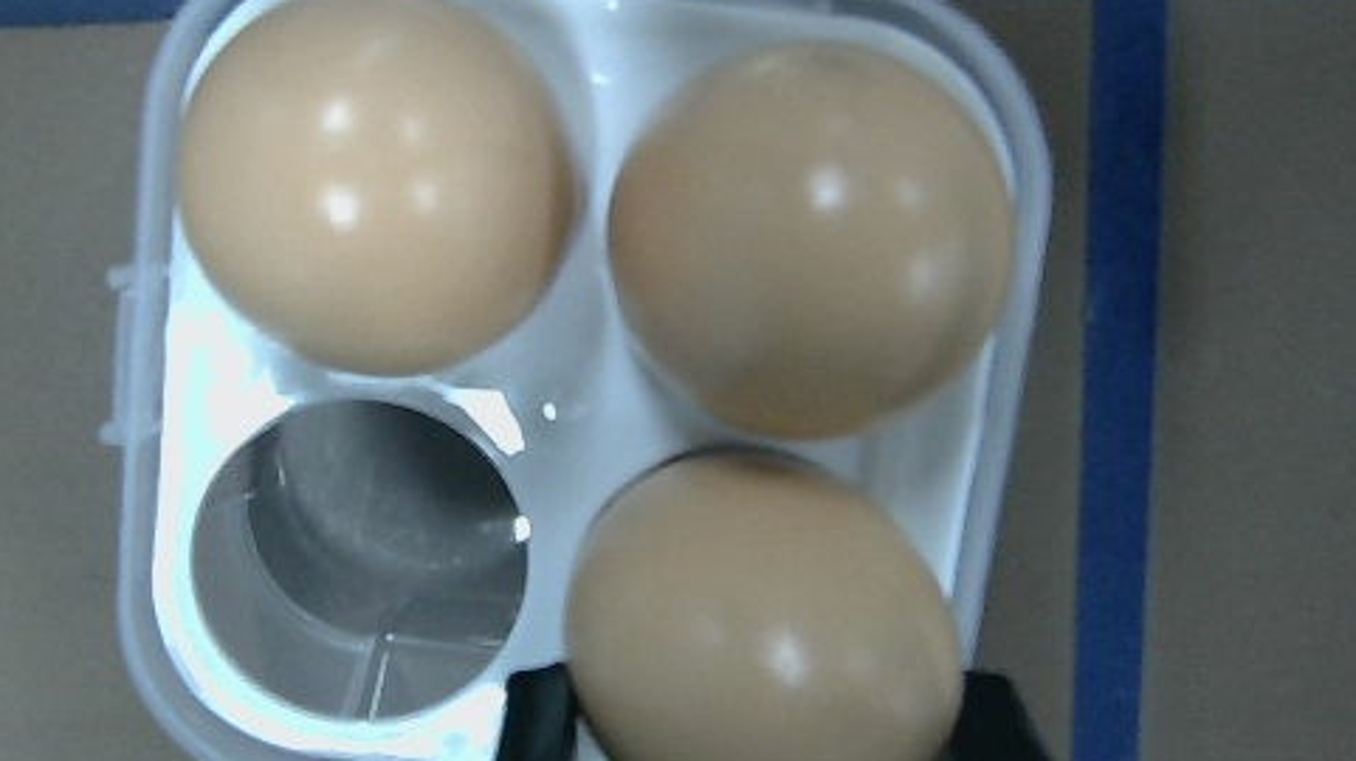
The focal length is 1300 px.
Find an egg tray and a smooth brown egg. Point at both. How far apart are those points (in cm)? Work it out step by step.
Egg tray: at (618, 18), depth ≈ 14.6 cm
Smooth brown egg: at (765, 658), depth ≈ 13.4 cm
Gap in the image plane ≈ 7.0 cm
Depth gap = 14.6 - 13.4 = 1.2 cm
Distance = √(gap in the image plane² + depth gap²) = √(7.0² + 1.2²) = 7.1 cm
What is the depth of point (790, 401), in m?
0.128
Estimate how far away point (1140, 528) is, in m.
0.187
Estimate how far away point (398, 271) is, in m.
0.125
